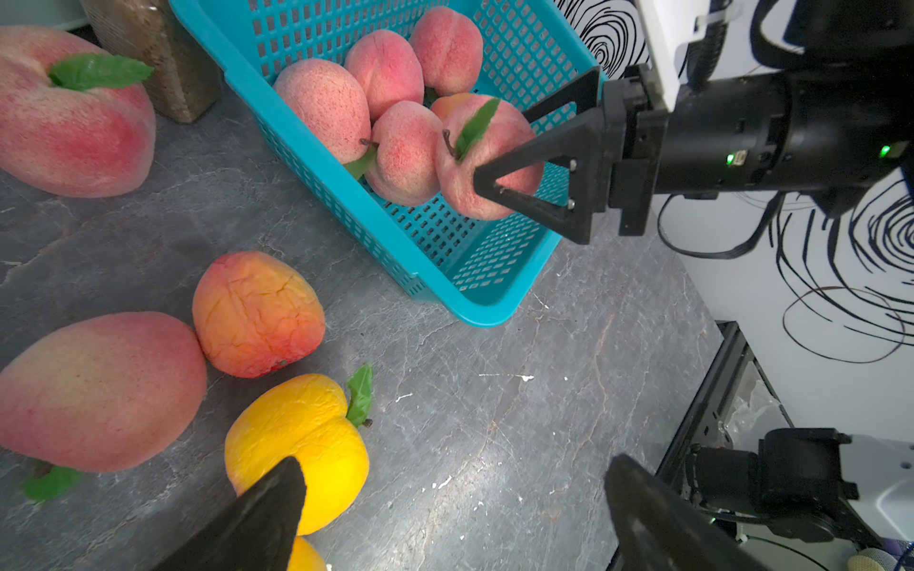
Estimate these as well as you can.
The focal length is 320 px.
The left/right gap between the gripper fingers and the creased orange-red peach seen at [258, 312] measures 4in to the left.
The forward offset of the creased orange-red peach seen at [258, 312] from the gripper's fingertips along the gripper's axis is 4in.
